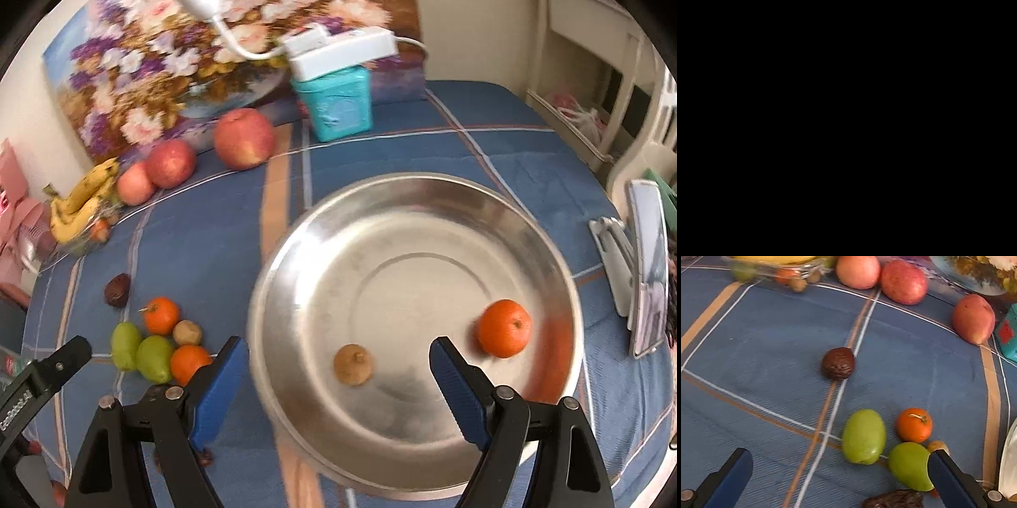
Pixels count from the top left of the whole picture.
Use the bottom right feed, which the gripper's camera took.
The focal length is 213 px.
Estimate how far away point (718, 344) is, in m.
0.234
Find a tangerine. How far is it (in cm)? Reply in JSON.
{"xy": [914, 424], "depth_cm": 18.5}
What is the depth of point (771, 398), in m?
0.209
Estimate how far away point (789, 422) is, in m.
0.199
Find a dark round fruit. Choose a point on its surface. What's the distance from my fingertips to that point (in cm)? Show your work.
Where the fingertips would meet: pixel (838, 442), depth ≈ 13.1 cm
Dark round fruit: pixel (838, 363), depth ≈ 21.0 cm
Forward = object depth - fingertip depth = 21.0 - 13.1 = 7.9 cm
Right of the fingertips ≈ 0.0 cm
Down from the fingertips ≈ -5.8 cm
Total distance = √(forward² + right² + down²) = √(7.9² + 0.0² + (-5.8)²) = 9.8 cm
